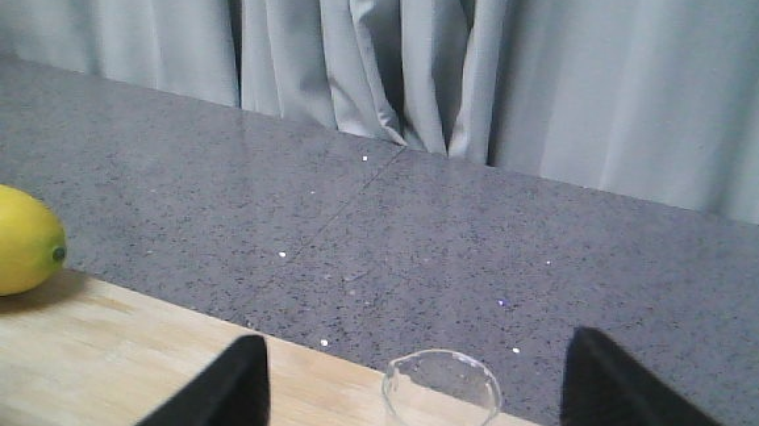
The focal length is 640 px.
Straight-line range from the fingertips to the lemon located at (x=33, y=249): 33 centimeters.
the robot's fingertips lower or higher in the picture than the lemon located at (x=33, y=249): Lower.
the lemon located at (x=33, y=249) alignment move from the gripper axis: 21 centimeters left, 8 centimeters down.
